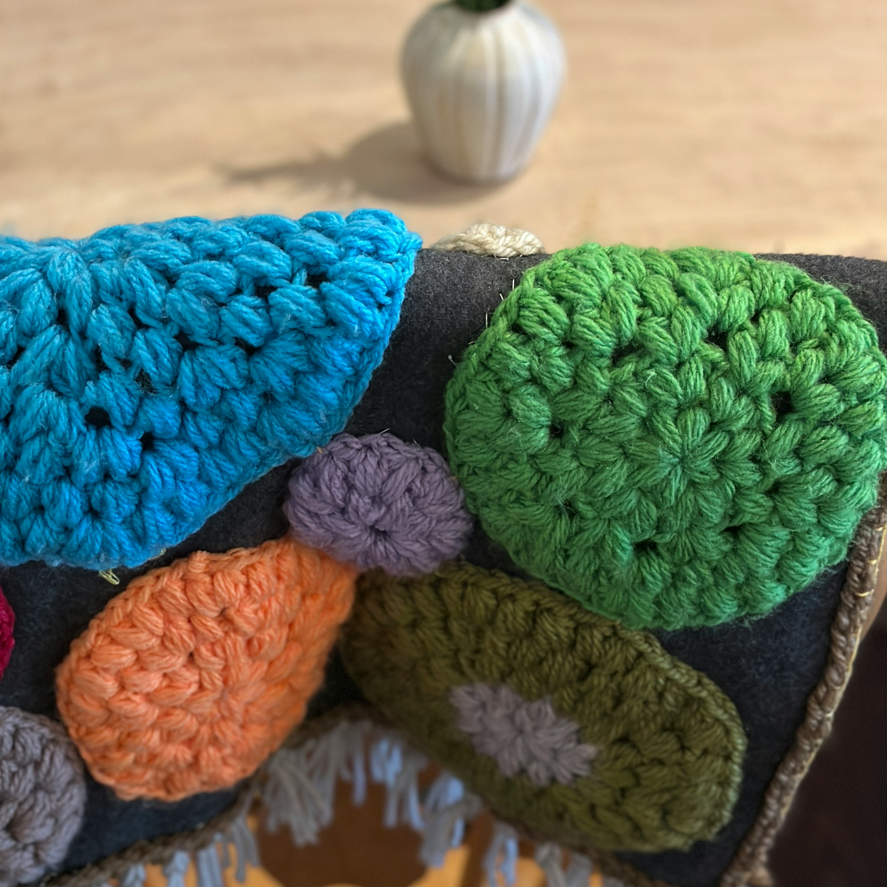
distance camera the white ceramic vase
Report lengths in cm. That's 103.2 cm.
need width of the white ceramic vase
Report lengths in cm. It measures about 8.6 cm.
